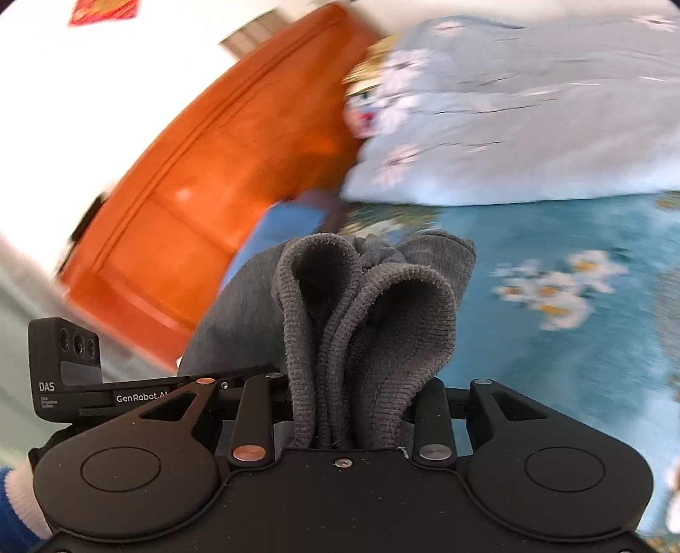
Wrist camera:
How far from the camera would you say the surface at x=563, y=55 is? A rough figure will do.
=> 24 inches
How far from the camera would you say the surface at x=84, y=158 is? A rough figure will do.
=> 31 inches
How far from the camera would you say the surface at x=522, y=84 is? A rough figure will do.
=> 27 inches
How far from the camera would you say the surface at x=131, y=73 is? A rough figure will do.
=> 33 inches
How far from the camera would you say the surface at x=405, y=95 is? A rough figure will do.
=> 34 inches
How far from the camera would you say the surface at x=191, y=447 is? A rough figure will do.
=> 2 inches
